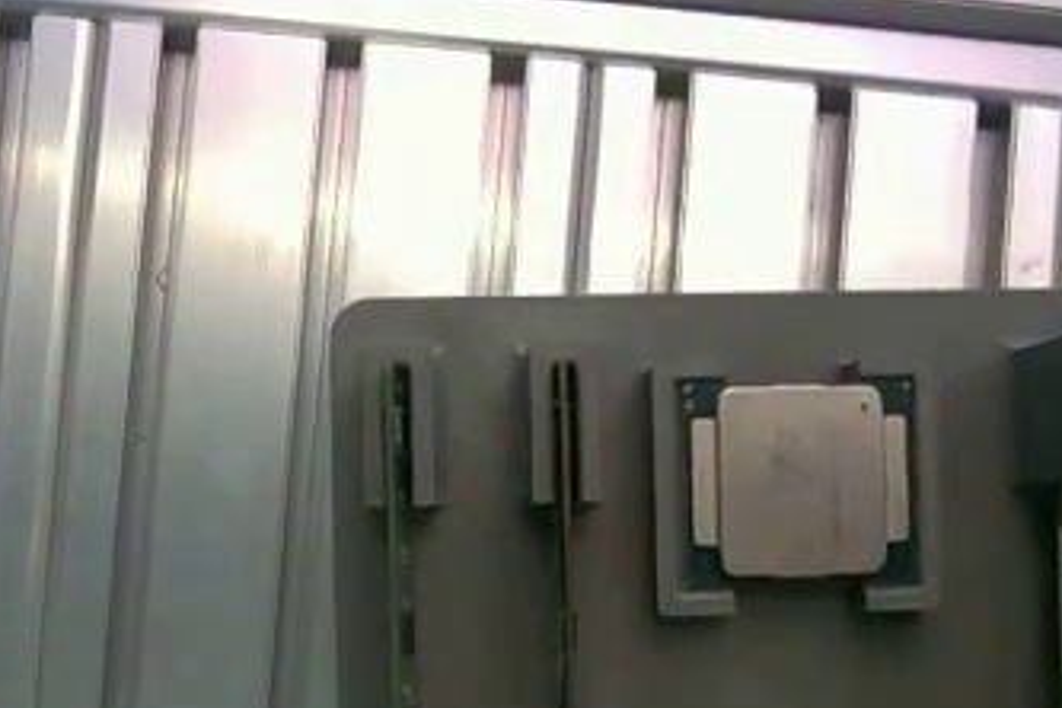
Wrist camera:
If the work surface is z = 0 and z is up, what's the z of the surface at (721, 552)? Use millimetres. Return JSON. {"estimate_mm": 19}
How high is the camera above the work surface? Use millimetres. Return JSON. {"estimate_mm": 298}
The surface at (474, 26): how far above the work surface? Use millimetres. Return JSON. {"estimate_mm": 0}
